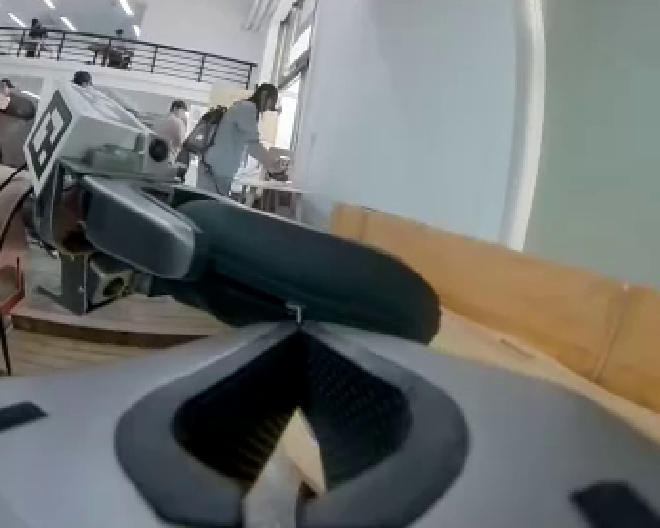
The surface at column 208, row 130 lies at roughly one hundred sixty-six centimetres from the camera.
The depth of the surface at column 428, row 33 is one hundred sixteen centimetres.
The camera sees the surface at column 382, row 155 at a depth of one hundred fifty-eight centimetres.
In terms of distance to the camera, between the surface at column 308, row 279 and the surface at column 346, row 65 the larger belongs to the surface at column 346, row 65.
